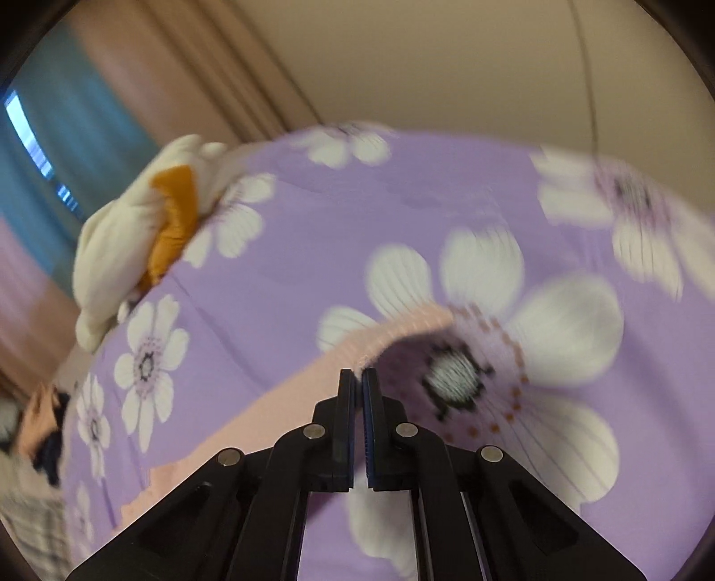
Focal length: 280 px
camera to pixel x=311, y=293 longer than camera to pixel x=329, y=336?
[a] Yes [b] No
a
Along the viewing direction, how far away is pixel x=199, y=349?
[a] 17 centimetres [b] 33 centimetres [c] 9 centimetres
b
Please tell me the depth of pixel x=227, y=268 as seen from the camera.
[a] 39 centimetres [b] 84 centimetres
a
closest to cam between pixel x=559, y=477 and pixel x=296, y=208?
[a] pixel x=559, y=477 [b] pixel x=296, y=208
a
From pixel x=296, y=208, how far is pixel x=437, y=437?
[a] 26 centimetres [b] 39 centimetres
b
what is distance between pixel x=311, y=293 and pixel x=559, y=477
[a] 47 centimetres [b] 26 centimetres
b
